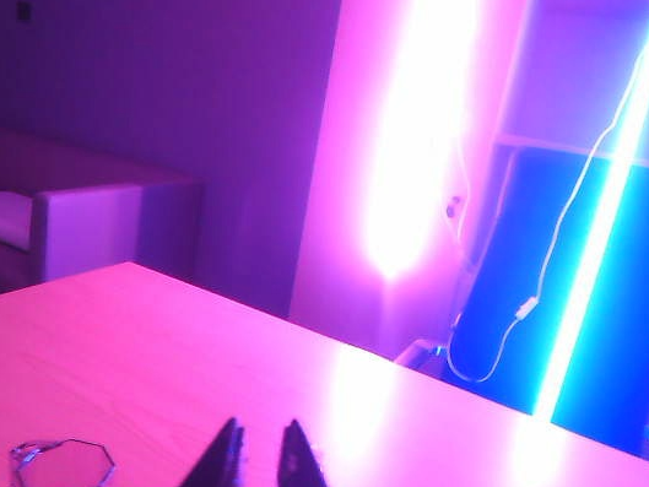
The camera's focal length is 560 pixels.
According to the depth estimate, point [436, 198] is 155cm from the camera.
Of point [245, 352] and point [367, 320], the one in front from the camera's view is point [245, 352].
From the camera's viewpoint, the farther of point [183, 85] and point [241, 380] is point [183, 85].
